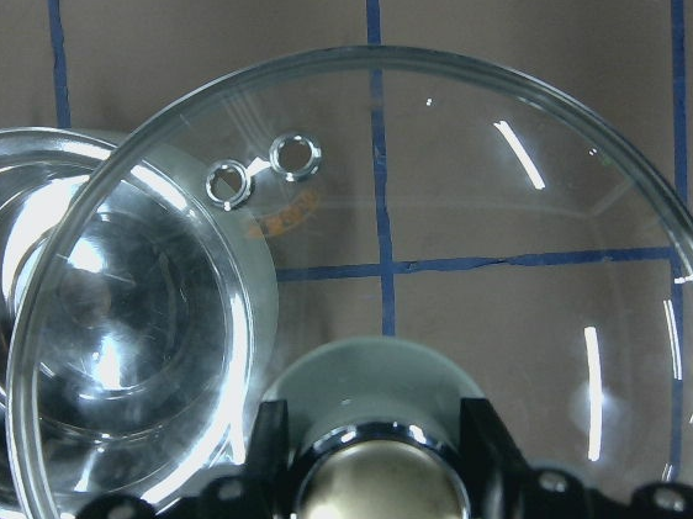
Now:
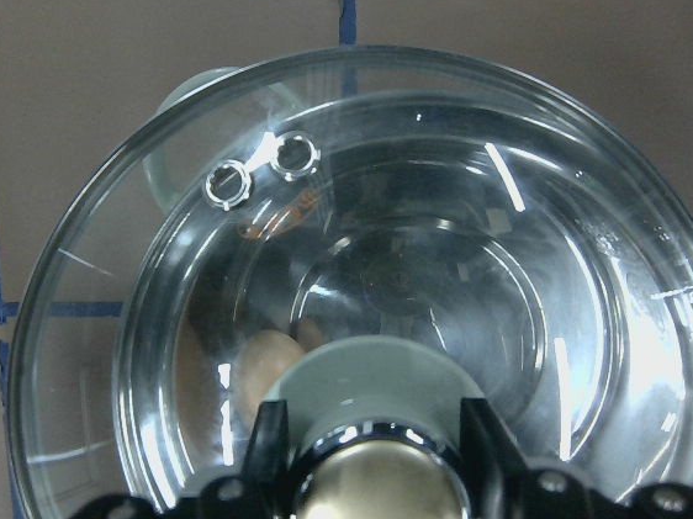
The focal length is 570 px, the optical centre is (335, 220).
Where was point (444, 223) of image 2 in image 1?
hidden
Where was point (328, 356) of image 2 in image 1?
moved
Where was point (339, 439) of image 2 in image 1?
moved
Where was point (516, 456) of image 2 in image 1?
on the gripper
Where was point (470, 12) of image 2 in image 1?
[150, 65]
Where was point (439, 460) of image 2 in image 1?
moved
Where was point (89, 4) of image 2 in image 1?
out of view
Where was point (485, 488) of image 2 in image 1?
on the gripper
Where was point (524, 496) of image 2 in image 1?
on the gripper
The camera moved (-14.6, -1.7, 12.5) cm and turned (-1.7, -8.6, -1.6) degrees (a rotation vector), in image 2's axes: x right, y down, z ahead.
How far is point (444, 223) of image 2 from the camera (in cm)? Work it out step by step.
In image 1: hidden, so can't triangulate
Depth by eye ≈ 23.3 cm
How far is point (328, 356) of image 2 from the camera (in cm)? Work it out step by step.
In image 1: it moved, so can't triangulate
Depth by eye ≈ 16.2 cm
